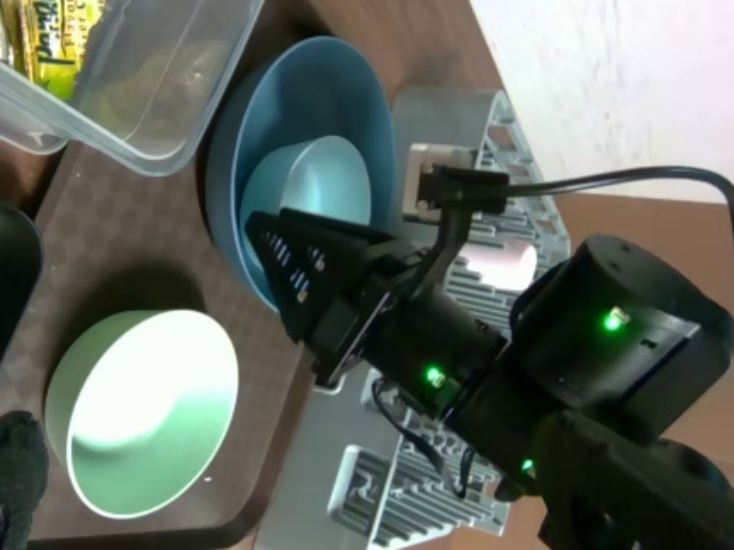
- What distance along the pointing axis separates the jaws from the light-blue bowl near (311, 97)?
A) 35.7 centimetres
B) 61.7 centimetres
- A
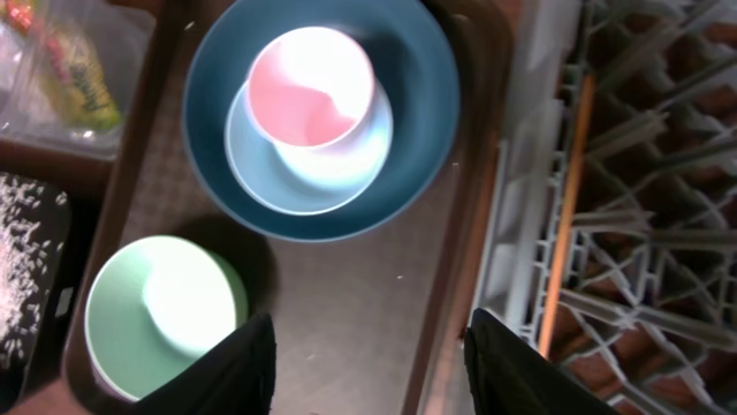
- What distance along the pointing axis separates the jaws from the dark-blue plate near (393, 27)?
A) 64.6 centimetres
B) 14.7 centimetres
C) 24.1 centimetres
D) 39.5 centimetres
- C
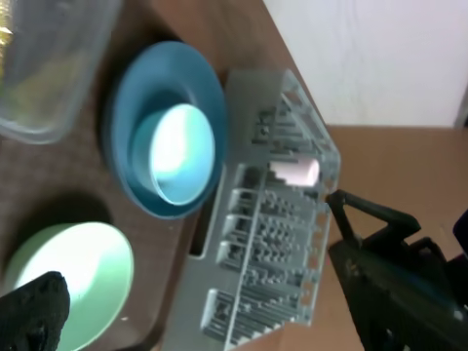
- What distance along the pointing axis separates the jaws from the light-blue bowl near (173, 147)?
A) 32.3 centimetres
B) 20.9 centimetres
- A
